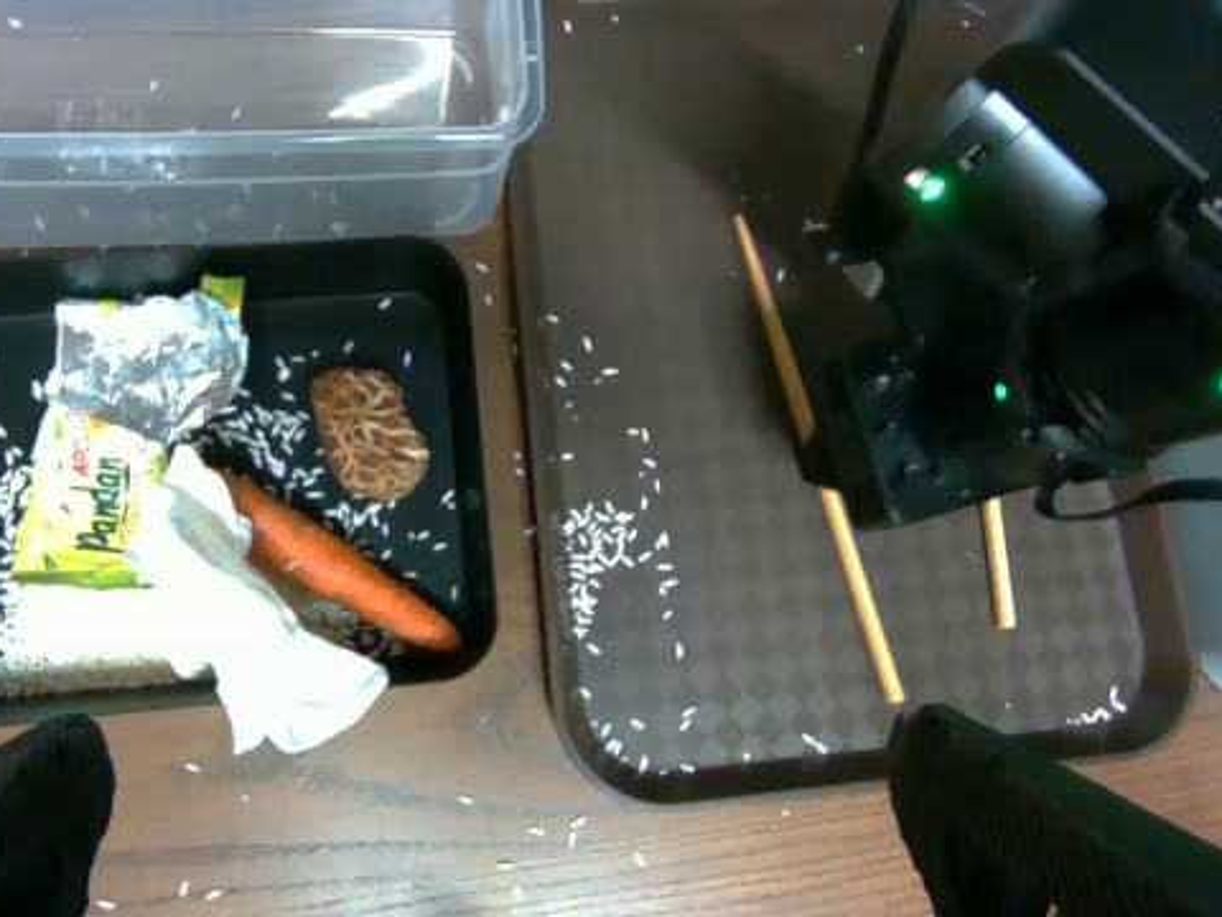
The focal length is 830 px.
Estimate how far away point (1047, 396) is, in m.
0.24
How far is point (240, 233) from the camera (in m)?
0.37
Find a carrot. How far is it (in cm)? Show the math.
Position in the image: (301, 551)
Edge pixels: (252, 523), (456, 648)
Size in the image = √((456 − 252)² + (648 − 523)²) = 239 px
Physical size ≈ 9.8 cm
Distance = focal length × physical size / size in the image = 830 × 9.8 / 239 = 34.0 cm
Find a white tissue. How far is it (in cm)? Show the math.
Position in the image: (301, 686)
Edge pixels: (146, 519), (331, 736)
Size in the image = √((331 − 146)² + (736 − 519)²) = 285 px
Physical size ≈ 10.2 cm
Distance = focal length × physical size / size in the image = 830 × 10.2 / 285 = 29.7 cm
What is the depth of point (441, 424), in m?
0.38
